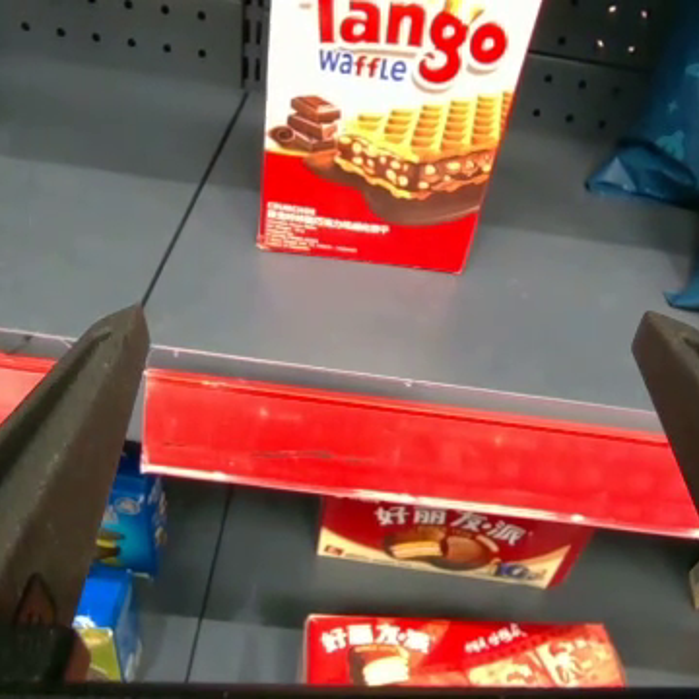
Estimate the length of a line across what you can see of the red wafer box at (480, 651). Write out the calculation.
True size ≈ 25.9 cm
Endpoints: (303, 651), (614, 651)
Size in pixels = 614 - 303 = 311 px
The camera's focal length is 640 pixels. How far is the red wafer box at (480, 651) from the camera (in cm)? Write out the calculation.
Distance from the camera = focal length × true size / size in pixels = 640 × 25.9 / 311 = 53.3 cm
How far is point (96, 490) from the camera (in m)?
0.097
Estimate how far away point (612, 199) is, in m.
0.428
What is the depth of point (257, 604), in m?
0.627
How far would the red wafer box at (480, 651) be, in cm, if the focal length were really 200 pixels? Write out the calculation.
Distance from the camera = focal length × true size / size in pixels = 200 × 25.9 / 311 = 16.7 cm
